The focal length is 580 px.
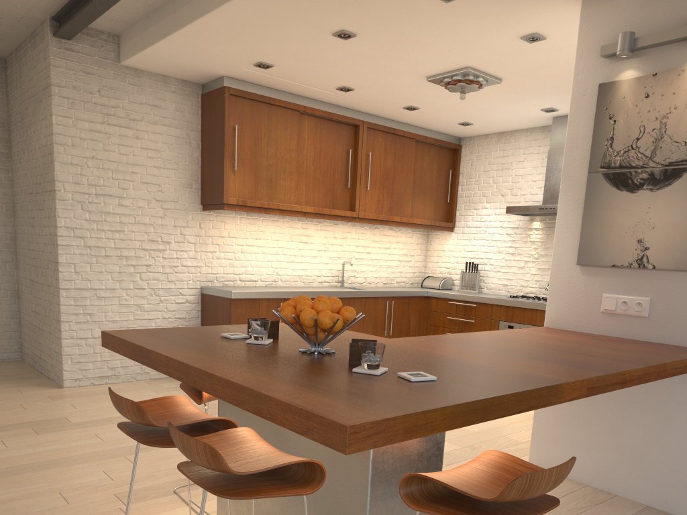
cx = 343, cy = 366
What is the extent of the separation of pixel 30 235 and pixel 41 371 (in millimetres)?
1311

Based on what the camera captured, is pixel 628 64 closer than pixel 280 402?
No

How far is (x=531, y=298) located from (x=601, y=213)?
287 cm

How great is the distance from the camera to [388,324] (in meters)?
6.87

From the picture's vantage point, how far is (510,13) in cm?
361

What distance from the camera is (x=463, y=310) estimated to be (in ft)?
22.3

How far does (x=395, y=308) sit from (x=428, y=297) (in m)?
0.55

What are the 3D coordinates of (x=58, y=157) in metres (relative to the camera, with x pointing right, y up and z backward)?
(-2.37, 1.73, -4.86)

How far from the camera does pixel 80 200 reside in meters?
5.02

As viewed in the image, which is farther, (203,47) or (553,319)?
(203,47)

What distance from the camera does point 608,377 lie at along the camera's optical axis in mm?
2176

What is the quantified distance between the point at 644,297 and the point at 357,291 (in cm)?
358

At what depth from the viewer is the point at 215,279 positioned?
5977mm

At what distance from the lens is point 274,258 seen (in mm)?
6391

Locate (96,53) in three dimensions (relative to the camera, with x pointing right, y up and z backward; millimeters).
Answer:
(-2073, 2628, -4905)

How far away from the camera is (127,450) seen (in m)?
3.75

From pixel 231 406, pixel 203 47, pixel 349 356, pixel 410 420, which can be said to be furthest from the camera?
pixel 203 47

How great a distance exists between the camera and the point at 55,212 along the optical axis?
4.94 m

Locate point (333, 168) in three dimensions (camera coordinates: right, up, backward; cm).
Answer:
(-11, 210, -622)

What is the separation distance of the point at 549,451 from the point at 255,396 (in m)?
2.65

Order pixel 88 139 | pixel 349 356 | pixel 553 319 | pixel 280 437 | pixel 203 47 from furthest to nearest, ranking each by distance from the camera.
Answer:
pixel 88 139 → pixel 203 47 → pixel 553 319 → pixel 280 437 → pixel 349 356

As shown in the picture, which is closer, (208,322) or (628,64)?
(628,64)

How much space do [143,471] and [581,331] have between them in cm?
272
